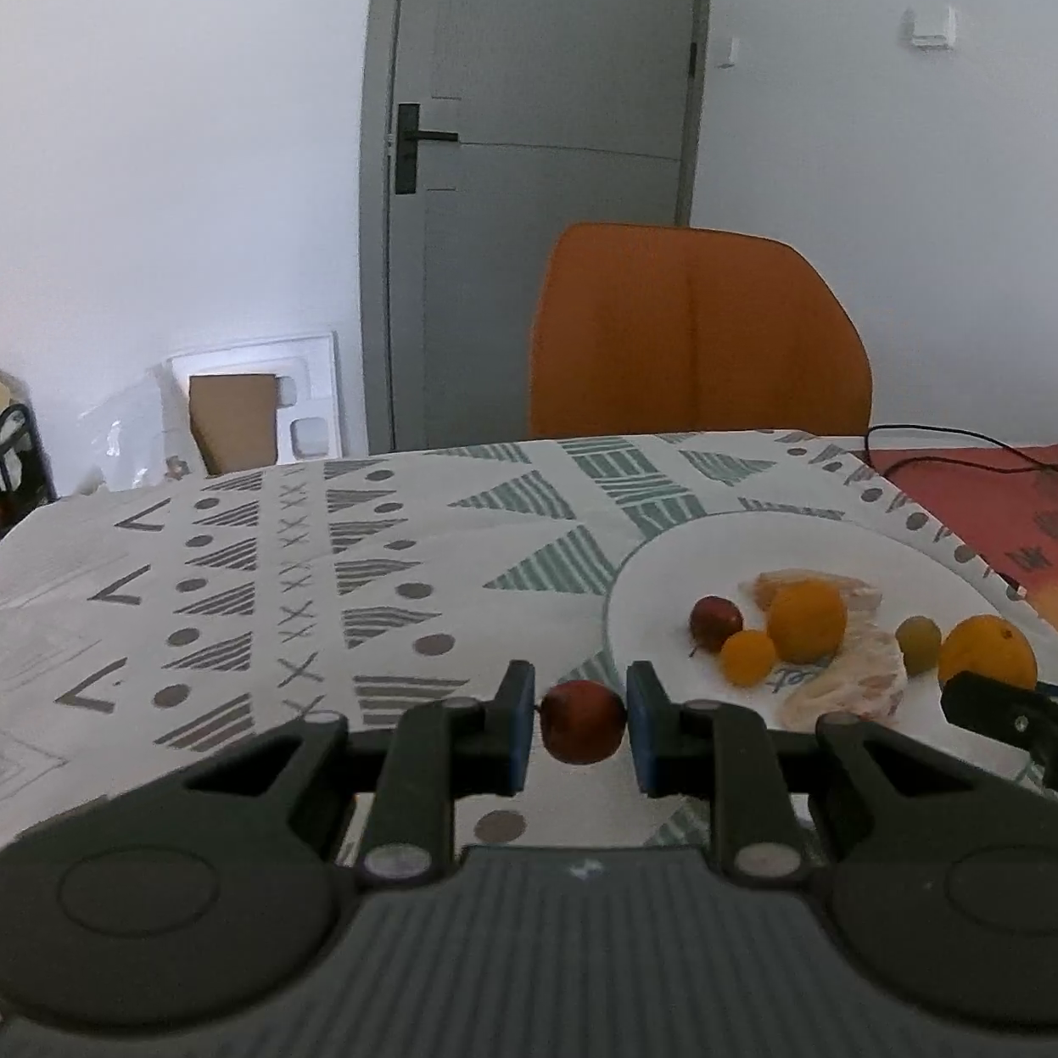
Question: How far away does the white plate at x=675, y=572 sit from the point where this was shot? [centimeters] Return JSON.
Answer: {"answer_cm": 30.8}

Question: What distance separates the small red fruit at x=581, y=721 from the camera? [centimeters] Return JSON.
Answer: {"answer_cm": 12.9}

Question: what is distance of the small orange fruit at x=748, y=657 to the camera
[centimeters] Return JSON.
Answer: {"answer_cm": 26.8}

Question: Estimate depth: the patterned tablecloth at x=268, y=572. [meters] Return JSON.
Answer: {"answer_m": 0.324}

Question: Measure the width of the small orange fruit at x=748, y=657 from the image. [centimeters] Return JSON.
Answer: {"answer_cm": 2.8}

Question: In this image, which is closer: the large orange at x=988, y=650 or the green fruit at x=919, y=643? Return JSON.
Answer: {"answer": "large orange"}

